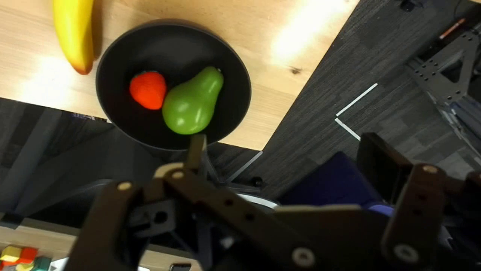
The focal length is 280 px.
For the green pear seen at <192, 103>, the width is 64 millimetres.
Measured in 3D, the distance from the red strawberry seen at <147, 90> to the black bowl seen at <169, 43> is 67 millimetres.
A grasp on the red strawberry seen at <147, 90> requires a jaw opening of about 48 millimetres.
